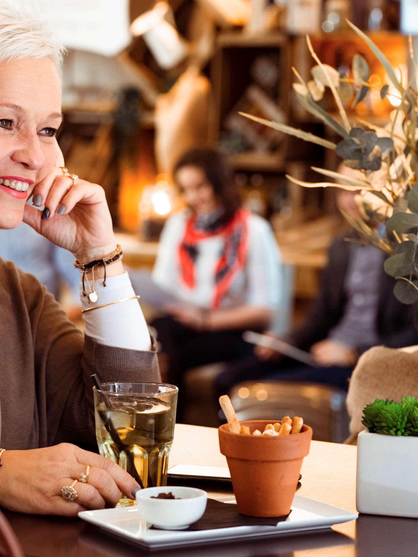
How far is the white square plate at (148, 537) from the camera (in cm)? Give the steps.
Edges: (105, 530), (345, 509)
Actual size ≈ 22.8 cm
Size in the image = √((345 - 105)² + (530 - 509)²) = 241 px
Focal length ≈ 1670 px
Distance = focal length · actual size / size in the image = 1670 · 22.8 / 241 = 158.0 cm
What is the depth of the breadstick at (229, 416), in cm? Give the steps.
Edges: (222, 395), (236, 433)
Actual size ≈ 4.0 cm
Size in the image = √((236 - 222)² + (433 - 395)²) = 40 px
Distance = focal length · actual size / size in the image = 1670 · 4.0 / 40 = 167.0 cm
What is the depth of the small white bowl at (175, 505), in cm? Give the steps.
Edges: (136, 505), (206, 505)
Actual size ≈ 6.5 cm
Size in the image = 206 - 136 = 70 px
Distance = focal length · actual size / size in the image = 1670 · 6.5 / 70 = 155.1 cm
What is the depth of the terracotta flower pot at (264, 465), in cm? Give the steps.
Edges: (218, 440), (311, 440)
Actual size ≈ 8.9 cm
Size in the image = 311 - 218 = 93 px
Distance = focal length · actual size / size in the image = 1670 · 8.9 / 93 = 159.8 cm
